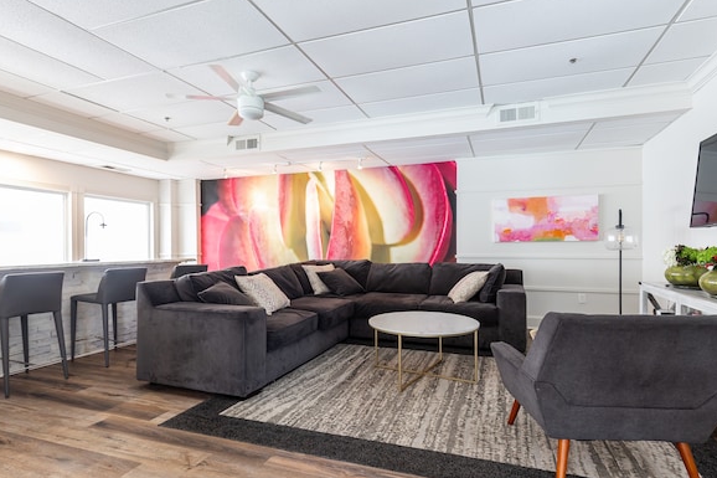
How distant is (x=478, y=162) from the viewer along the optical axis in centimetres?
527

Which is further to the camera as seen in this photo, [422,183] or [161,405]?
[422,183]

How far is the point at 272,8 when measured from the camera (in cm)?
231

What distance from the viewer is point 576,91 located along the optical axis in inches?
137

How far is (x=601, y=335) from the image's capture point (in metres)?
1.58

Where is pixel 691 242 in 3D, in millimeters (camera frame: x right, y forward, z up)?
(3004, 3379, -35)

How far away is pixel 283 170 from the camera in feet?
19.9

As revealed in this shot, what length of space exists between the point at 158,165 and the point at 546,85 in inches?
202

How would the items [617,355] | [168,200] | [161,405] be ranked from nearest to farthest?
[617,355]
[161,405]
[168,200]

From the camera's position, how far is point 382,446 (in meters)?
2.15

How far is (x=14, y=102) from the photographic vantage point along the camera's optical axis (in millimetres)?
3679

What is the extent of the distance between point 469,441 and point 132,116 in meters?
4.47

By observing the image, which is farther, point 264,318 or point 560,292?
point 560,292

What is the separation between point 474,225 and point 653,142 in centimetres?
219

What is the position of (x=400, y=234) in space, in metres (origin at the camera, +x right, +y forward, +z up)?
(0.62, 5.60, 0.07)

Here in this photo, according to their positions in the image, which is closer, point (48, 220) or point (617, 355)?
point (617, 355)

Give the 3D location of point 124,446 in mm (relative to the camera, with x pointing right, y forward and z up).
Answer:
(-1333, 2178, -1184)

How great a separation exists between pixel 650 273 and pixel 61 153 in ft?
24.4

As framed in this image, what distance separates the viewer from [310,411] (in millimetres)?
2605

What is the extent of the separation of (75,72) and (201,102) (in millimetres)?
984

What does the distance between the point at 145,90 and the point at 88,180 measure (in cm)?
333

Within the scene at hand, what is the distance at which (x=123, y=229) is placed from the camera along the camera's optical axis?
6640mm

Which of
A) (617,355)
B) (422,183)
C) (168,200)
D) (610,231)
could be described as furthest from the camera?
(168,200)
